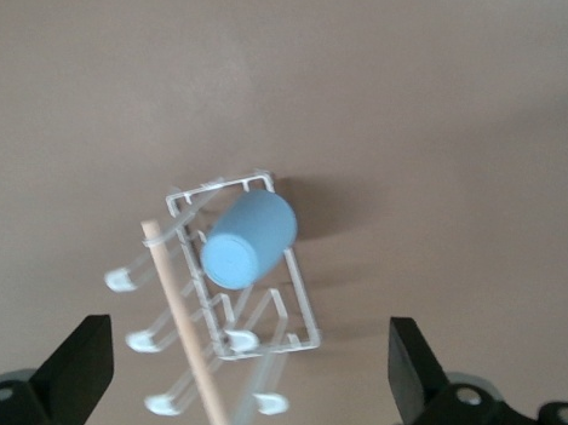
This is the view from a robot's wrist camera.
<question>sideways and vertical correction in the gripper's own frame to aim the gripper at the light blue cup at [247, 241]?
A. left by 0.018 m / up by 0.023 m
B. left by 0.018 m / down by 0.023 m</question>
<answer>B</answer>
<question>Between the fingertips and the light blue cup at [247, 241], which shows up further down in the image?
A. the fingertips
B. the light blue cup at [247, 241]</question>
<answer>A</answer>
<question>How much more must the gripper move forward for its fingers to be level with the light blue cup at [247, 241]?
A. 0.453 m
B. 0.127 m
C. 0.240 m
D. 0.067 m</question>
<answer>C</answer>
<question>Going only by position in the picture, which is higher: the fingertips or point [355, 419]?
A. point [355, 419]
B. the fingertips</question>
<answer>B</answer>
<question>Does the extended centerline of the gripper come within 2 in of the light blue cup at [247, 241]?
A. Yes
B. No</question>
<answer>A</answer>
